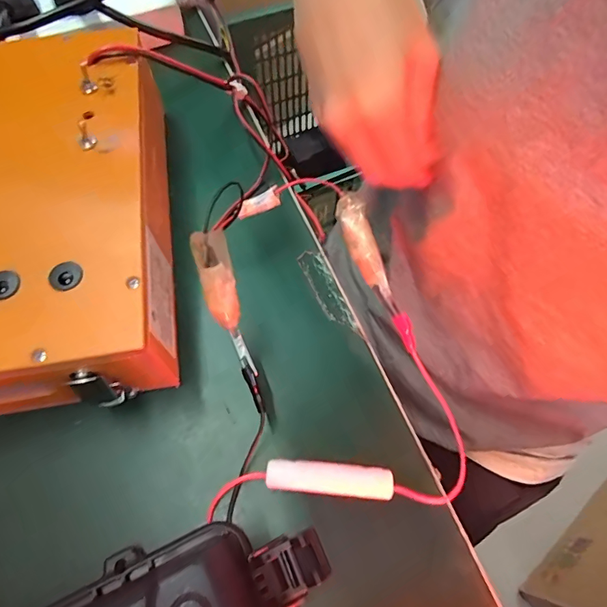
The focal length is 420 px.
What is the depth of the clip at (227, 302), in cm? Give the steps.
Edges: (218, 230), (254, 376)
Physical size ≈ 6.5 cm
Size in the image = √((254 − 218)² + (376 − 230)²) = 150 px
Distance = focal length × physical size / size in the image = 420 × 6.5 / 150 = 18.2 cm
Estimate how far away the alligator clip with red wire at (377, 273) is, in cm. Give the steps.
Edges: (346, 193), (411, 354)
Physical size ≈ 8.5 cm
Size in the image = √((411 − 346)² + (354 − 193)²) = 174 px
Distance = focal length × physical size / size in the image = 420 × 8.5 / 174 = 20.5 cm
